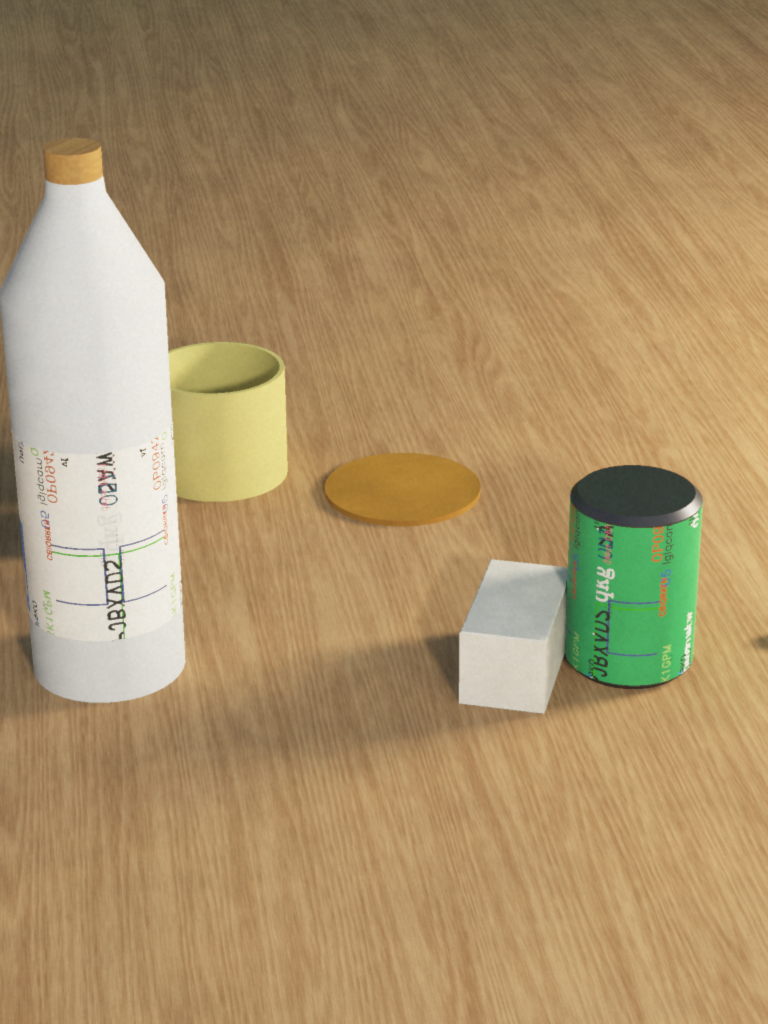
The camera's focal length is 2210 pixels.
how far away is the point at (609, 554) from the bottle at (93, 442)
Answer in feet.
about 0.9 feet
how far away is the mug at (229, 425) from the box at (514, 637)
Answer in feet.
about 1.0 feet
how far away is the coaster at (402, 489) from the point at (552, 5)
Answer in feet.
about 4.5 feet
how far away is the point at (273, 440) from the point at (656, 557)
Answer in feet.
about 1.2 feet
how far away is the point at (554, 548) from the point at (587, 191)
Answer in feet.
about 2.4 feet
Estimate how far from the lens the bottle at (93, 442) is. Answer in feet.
about 3.9 feet
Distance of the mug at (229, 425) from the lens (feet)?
about 4.8 feet
